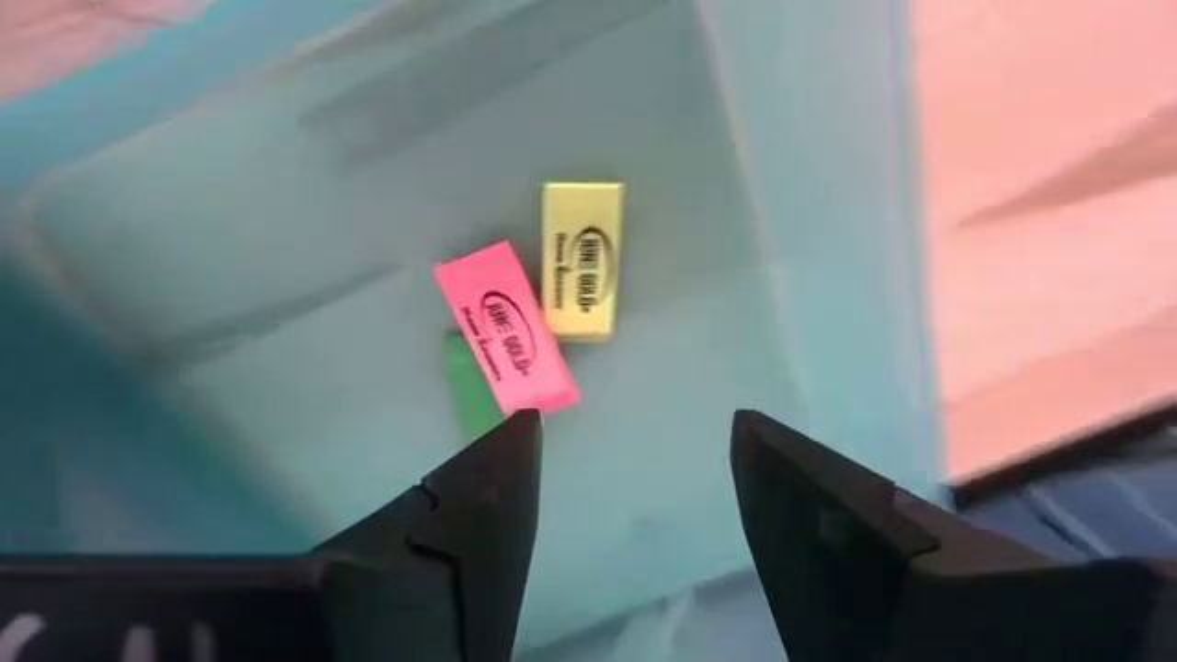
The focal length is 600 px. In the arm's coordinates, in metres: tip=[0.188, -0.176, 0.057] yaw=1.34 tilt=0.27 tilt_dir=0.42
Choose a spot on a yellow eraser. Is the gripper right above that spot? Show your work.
Yellow eraser: at (582, 258)
Where the gripper would land: (591, 281)
Gap right in the image: about -0.002 m
Gap up in the image: about 0.007 m
Image right, in the arm's axes = (cos(yaw), sin(yaw)) = (cos(1.34), sin(1.34)) = (0.229, 0.973)
Image up, in the arm's axes = (-sin(yaw), cos(yaw)) = (-0.973, 0.229)
Move = gap right * image right + gap up * image up = -0.002 * (0.229, 0.973) + 0.007 * (-0.973, 0.229) = (-0.007, 0.000) m
New position = tip + move = (0.188, -0.176) + (-0.007, 0.000) = (0.181, -0.176) m
Distance to move = sqrt((-0.007)^2 + 0.000^2) = 0.007 m
Lined up (within 0.02 m)? 0.007 < 0.02, so yes
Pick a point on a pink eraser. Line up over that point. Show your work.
Pink eraser: at (506, 330)
Where the gripper would land: (591, 281)
Gap right in the image: about -0.024 m
Gap up in the image: about -0.012 m
Image right, in the arm's axes = (cos(yaw), sin(yaw)) = (cos(1.34), sin(1.34)) = (0.229, 0.973)
Image up, in the arm's axes = (-sin(yaw), cos(yaw)) = (-0.973, 0.229)
Move = gap right * image right + gap up * image up = -0.024 * (0.229, 0.973) + (-0.012) * (-0.973, 0.229) = (0.006, -0.026) m
New position = tip + move = (0.188, -0.176) + (0.006, -0.026) = (0.194, -0.202) m
Distance to move = sqrt(0.006^2 + (-0.026)^2) = 0.027 m
Lined up already (within 0.02 m)? 0.027 >= 0.02, so no
